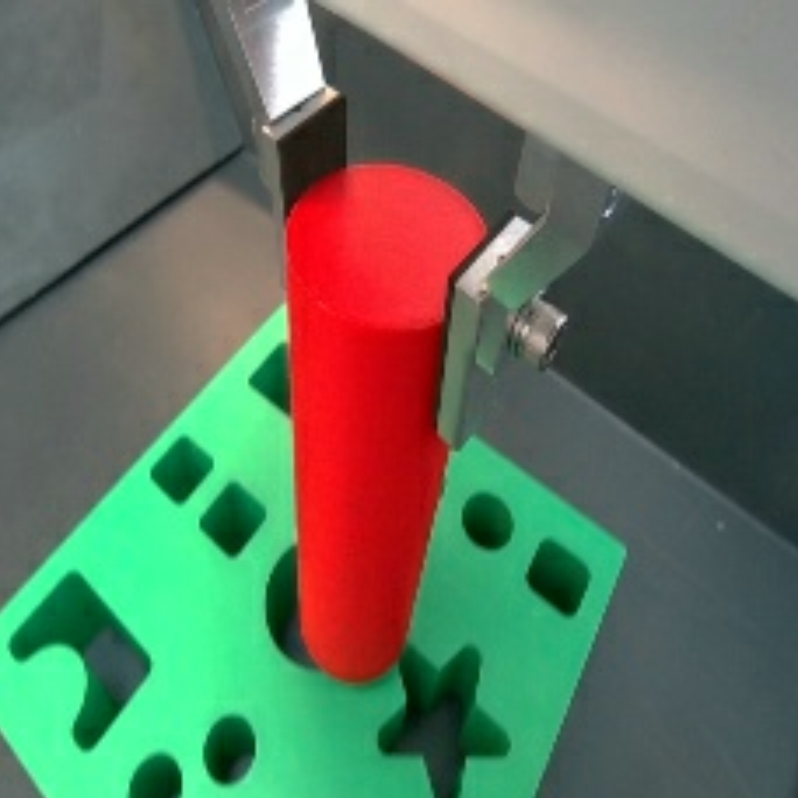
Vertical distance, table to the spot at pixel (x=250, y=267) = 0.0 in
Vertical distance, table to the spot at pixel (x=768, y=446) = 1.5 in
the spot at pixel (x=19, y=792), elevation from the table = 0.0 in
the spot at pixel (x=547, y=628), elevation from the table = 1.9 in
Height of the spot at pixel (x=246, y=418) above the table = 2.0 in
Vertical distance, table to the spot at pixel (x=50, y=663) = 2.0 in
